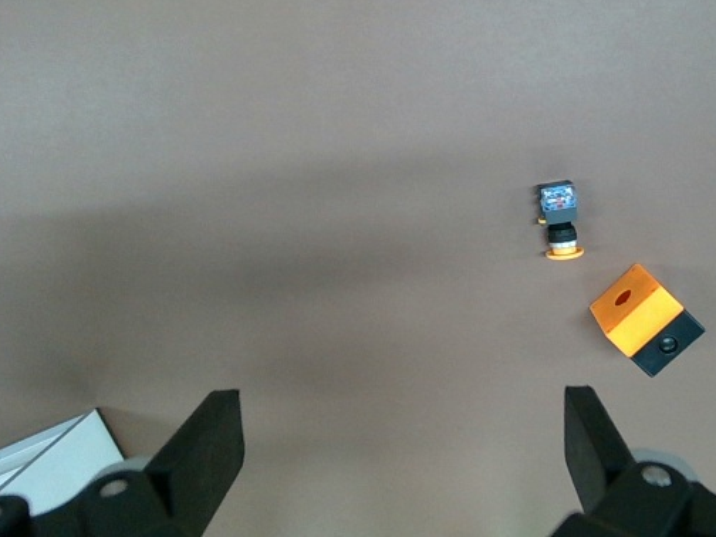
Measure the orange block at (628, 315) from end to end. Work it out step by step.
Real size ~ 7.0 cm
Opposite edges: (608, 336), (660, 284)
Size in the image = sqrt((660 - 608)**2 + (336 - 284)**2) = 74 px
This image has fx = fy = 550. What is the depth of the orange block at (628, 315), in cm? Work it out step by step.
Distance from the camera = focal length * real size / size in the image = 550 * 7.0 / 74 = 52.0 cm
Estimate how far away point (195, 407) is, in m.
0.641
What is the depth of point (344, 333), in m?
0.614
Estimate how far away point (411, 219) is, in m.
0.585
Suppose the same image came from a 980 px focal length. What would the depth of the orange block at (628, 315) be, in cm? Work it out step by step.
Distance from the camera = focal length * real size / size in the image = 980 * 7.0 / 74 = 92.7 cm
